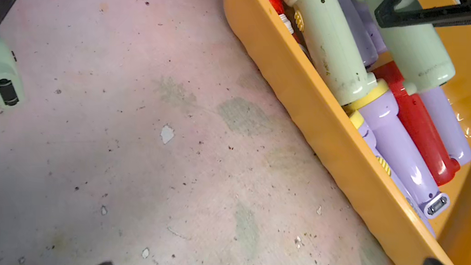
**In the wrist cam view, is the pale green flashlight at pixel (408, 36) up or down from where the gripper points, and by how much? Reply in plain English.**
To line the gripper up with the pale green flashlight at pixel (408, 36) in its own frame, it must move 1.1cm up.

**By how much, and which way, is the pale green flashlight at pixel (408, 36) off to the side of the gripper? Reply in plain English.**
The TCP must translate sideways to align with the pale green flashlight at pixel (408, 36), by 11.7cm right.

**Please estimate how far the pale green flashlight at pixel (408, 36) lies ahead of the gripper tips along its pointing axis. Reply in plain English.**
Only counting the approach direction, the pale green flashlight at pixel (408, 36) is forward of the fingertip plane by 18.2cm.

